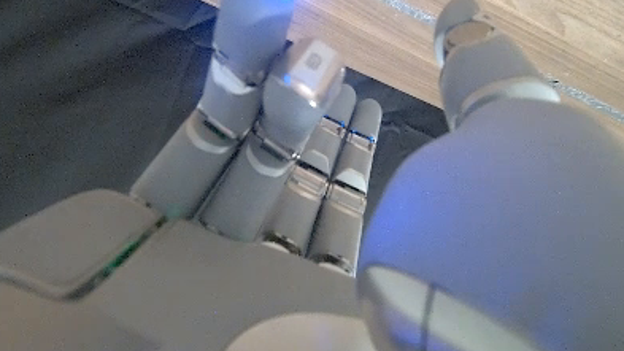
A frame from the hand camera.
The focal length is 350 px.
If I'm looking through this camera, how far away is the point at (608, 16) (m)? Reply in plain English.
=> From the viewpoint of this photo, the point at (608, 16) is 0.290 m away.
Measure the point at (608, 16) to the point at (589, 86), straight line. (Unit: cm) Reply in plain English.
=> Measured point to point, the point at (608, 16) and the point at (589, 86) are 14.9 cm apart.
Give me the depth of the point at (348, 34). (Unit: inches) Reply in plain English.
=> The range from the camera to the point at (348, 34) is 19.8 in.
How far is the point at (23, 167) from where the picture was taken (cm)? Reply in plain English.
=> The estimated depth of the point at (23, 167) from the camera is 55.4 cm.
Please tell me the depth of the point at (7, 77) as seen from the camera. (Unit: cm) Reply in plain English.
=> From the lens, the point at (7, 77) is about 53.8 cm away.
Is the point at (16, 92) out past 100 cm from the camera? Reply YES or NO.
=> NO
